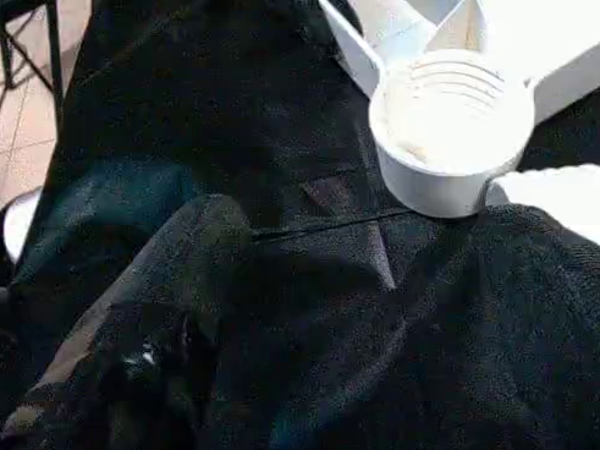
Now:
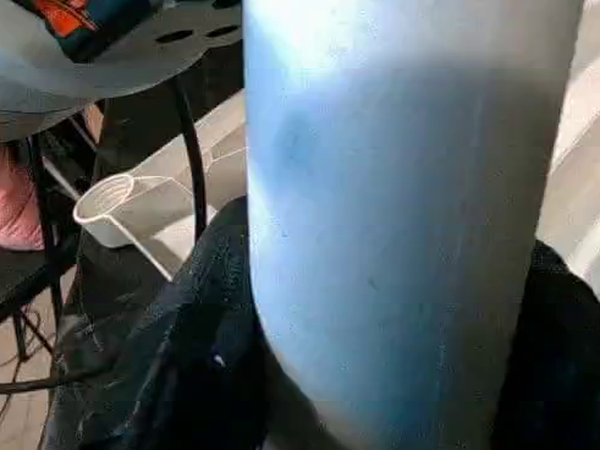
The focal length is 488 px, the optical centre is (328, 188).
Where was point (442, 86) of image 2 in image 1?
out of view
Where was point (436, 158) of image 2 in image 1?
out of view
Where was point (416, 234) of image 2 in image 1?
out of view
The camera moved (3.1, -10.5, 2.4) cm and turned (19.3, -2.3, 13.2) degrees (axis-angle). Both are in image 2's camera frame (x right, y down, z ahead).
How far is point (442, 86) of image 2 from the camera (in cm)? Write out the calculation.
In image 1: out of view, so can't triangulate
Depth ≈ 5.6 cm
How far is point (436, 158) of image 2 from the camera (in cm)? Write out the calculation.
In image 1: out of view, so can't triangulate
Depth ≈ 5.8 cm
